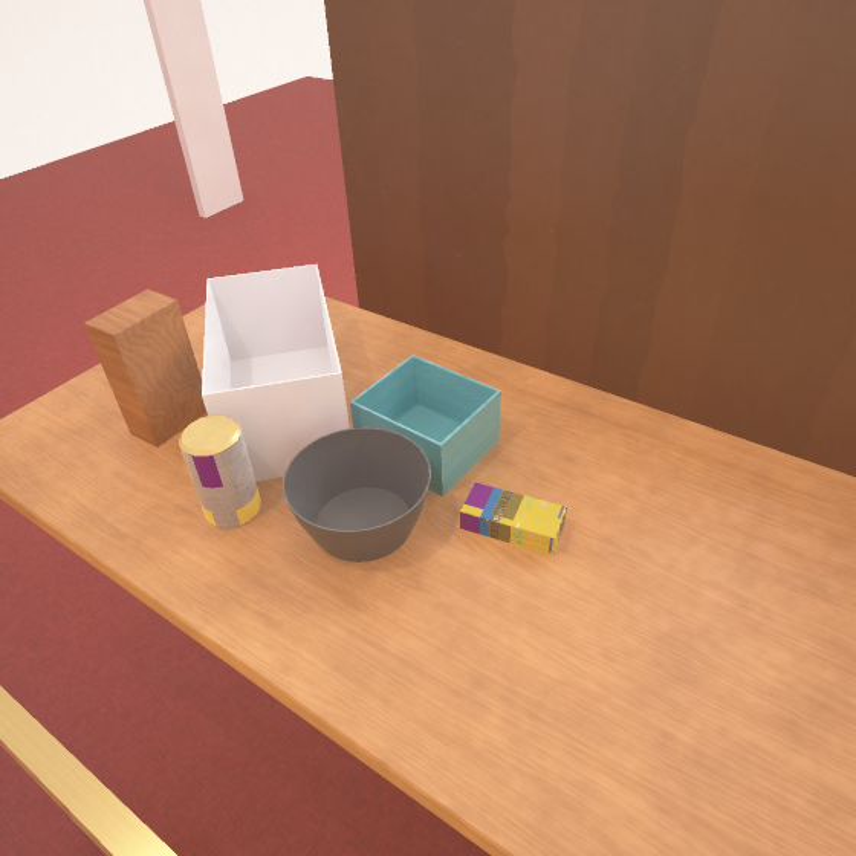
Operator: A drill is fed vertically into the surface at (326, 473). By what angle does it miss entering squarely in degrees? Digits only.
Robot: 71
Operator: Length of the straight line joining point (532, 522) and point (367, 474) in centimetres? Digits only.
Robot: 21.0
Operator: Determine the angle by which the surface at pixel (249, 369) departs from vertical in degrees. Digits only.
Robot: 90
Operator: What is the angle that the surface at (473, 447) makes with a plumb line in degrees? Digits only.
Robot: 0
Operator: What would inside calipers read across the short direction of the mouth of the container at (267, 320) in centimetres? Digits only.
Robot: 15.1
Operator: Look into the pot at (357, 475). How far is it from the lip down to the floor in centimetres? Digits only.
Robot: 7.5
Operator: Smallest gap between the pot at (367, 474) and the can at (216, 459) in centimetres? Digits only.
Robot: 4.7
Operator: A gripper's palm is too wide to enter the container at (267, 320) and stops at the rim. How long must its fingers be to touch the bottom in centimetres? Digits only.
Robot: 14.0
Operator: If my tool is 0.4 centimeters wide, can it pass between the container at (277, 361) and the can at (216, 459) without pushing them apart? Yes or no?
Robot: yes
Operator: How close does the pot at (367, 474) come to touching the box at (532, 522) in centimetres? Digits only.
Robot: 4.2
